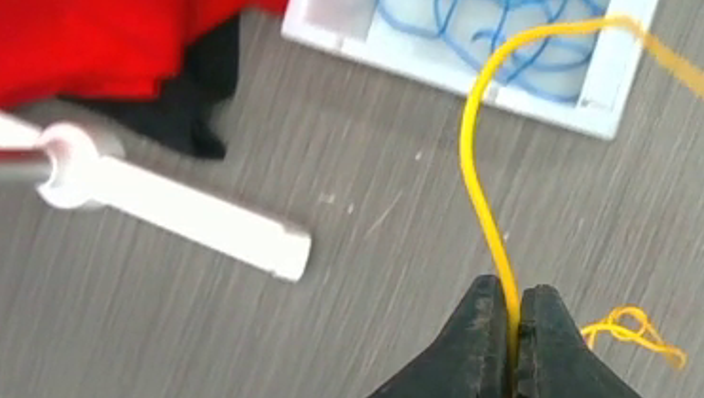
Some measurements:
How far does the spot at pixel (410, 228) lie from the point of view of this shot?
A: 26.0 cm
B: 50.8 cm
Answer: B
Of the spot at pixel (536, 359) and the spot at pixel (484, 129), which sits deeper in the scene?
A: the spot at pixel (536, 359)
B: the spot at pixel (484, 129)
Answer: B
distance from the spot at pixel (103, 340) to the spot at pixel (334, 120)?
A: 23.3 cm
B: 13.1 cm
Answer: A
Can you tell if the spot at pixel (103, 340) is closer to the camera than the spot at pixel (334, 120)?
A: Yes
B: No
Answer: B
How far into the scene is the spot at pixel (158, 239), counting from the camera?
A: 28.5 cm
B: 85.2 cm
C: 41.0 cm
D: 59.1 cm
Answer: D
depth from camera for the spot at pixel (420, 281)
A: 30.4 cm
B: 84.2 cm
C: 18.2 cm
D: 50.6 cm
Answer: D
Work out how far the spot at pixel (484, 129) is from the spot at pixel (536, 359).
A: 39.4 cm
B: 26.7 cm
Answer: A
